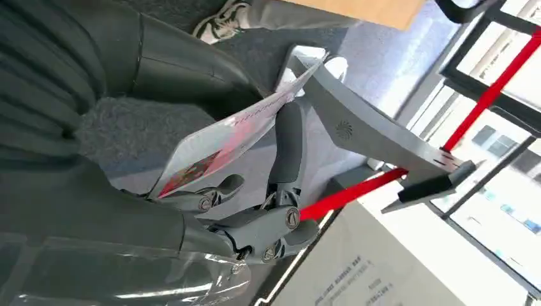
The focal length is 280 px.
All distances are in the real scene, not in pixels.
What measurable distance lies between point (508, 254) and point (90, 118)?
409.4 centimetres

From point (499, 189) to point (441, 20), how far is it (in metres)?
1.978

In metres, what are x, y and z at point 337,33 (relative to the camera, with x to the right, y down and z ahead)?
(0.402, -0.733, 1.655)

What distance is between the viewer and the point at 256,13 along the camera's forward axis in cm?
108.5

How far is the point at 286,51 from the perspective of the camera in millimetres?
1485

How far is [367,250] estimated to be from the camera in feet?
10.166

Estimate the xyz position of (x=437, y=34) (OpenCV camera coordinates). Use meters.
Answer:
(1.558, -1.124, 2.550)

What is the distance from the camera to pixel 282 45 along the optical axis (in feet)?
4.721

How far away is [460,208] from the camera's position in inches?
132.15

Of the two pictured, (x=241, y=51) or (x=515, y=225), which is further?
(x=515, y=225)

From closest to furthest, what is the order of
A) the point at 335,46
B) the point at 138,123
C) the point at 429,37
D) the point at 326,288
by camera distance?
the point at 138,123, the point at 335,46, the point at 429,37, the point at 326,288

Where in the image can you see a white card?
(232,137)

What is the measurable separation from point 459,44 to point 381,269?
99.71 inches

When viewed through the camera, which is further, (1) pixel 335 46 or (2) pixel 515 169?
(2) pixel 515 169

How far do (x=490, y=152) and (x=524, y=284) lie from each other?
1.438m

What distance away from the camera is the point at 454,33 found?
2763mm

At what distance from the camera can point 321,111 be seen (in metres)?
1.440

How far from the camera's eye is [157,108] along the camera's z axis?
124.8cm
